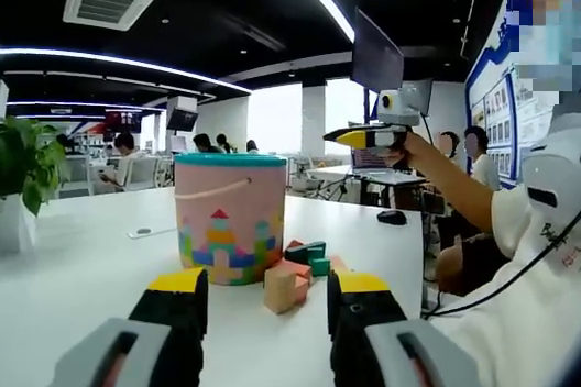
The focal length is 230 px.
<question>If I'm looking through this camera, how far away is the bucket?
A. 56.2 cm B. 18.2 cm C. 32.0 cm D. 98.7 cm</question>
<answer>C.</answer>
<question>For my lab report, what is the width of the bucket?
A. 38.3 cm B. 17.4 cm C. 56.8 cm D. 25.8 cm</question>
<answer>B.</answer>
